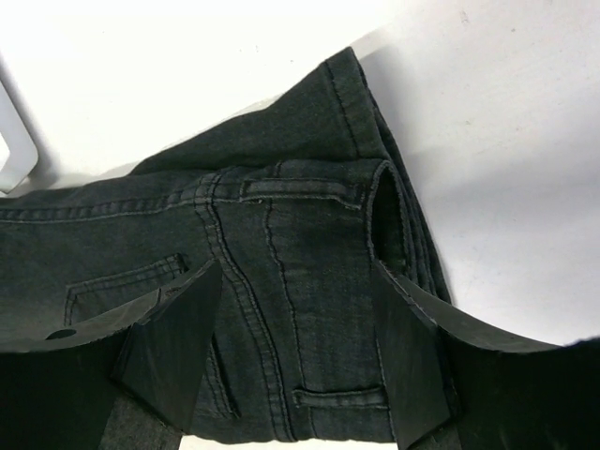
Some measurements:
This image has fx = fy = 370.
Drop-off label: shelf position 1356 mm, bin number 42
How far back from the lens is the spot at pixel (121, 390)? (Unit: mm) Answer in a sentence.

As far as I can tell, the spot at pixel (121, 390) is 71 mm from the camera.

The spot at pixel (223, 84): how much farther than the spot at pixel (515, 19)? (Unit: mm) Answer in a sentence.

Compared with the spot at pixel (515, 19), the spot at pixel (223, 84) is farther from the lens by 49 mm.

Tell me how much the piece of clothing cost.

The photo doesn't show what the clothing cost, so I can't tell.

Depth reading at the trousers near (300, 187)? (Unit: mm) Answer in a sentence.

The distance between the lens and the trousers near (300, 187) is 177 mm.

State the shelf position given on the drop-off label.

The shelf position on the label is 1356 mm.

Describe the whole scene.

A dark denim garment with visible seams and a stitched pocket lies folded on a white surface. Two dark gripper fingers reach in from the bottom of the view, and part of a pale object with a rounded corner shows at the left edge.

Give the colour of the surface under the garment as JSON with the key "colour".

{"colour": "white"}

